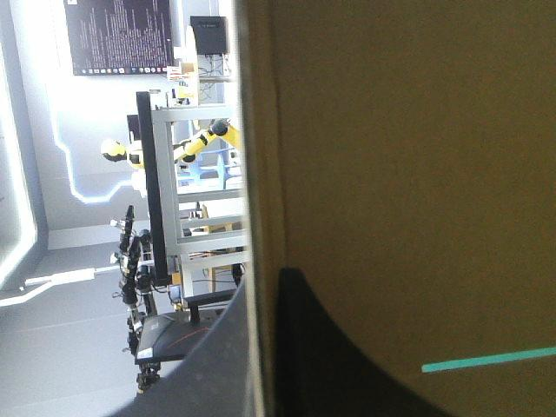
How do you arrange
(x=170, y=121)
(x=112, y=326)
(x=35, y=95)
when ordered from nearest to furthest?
(x=170, y=121) → (x=112, y=326) → (x=35, y=95)

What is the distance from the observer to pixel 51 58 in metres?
4.107

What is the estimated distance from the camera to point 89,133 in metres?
4.358

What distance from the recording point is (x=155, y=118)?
1.450 metres

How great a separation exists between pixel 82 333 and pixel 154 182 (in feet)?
7.912

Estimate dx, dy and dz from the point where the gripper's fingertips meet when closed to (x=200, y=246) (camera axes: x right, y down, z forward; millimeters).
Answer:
(-285, 195, 1518)

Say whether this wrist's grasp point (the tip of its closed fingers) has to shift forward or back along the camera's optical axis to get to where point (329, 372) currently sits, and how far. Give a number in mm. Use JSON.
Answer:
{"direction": "back", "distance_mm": 50}

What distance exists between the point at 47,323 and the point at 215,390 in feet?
13.006

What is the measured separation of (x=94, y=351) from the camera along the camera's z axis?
123.66 inches

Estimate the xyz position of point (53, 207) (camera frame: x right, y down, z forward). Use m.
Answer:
(-2.322, 0.211, 4.553)

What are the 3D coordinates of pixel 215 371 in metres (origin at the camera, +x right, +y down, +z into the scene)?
(-0.010, 0.030, 0.070)

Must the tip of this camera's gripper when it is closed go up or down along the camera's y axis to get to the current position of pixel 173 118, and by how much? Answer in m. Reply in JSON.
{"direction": "up", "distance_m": 0.275}

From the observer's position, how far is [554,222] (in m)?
0.165

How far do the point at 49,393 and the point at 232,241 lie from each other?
6.662 ft

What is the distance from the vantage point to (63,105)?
13.937 feet

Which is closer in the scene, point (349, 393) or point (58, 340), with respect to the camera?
point (349, 393)

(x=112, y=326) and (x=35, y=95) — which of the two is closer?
(x=112, y=326)

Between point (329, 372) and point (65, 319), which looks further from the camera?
point (65, 319)

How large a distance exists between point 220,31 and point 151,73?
1.080m

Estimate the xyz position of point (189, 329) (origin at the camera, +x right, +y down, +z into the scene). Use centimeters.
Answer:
(-26.3, 44.3, 134.0)

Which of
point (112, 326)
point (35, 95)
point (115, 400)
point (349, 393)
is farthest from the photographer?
point (35, 95)

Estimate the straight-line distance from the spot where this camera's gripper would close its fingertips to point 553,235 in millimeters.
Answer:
115

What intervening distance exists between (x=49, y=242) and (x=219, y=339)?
515.7cm

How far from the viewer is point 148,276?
169.6 centimetres

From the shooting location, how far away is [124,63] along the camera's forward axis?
13.781ft

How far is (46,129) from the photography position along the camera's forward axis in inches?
168.97

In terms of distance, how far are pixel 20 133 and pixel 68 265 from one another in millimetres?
1361
